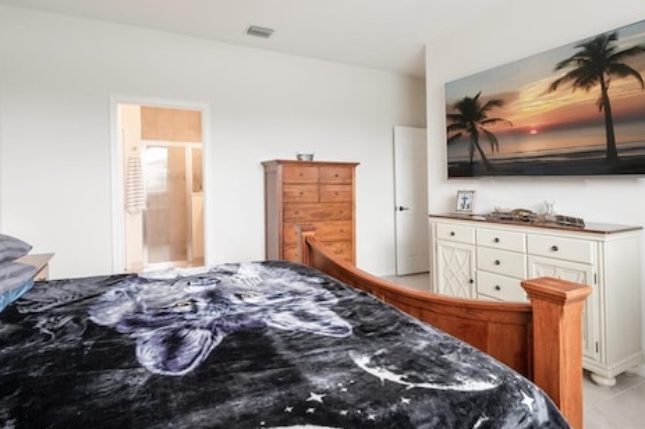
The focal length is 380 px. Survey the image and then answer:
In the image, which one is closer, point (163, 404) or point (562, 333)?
point (163, 404)

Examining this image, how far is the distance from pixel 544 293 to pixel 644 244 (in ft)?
6.53

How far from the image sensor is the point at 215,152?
4042 mm

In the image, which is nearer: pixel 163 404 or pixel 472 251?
pixel 163 404

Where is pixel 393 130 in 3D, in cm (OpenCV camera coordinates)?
(97, -116, 514)

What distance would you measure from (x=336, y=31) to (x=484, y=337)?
3318 millimetres

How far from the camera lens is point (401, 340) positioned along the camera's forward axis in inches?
43.7

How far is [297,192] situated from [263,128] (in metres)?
0.88

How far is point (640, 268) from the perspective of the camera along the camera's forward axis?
2.50m

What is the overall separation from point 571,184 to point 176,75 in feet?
12.1

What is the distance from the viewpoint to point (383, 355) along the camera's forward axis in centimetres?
102

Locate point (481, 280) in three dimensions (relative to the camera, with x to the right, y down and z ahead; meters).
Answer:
(1.26, 0.51, 3.09)

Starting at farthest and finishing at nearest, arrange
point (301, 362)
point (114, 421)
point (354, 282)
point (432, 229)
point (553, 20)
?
point (432, 229)
point (553, 20)
point (354, 282)
point (301, 362)
point (114, 421)

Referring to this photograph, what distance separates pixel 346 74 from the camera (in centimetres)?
479

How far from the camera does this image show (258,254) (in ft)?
14.2

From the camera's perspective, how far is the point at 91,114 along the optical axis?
11.4 ft

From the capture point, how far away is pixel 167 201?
20.0ft

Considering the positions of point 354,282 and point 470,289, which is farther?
point 470,289

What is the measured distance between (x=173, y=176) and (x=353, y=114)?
3128mm

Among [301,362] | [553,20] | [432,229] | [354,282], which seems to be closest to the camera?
[301,362]

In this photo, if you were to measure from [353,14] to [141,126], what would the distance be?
3.86 m

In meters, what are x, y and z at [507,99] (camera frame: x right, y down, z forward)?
(1.55, -0.97, 3.15)

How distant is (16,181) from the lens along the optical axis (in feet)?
10.6
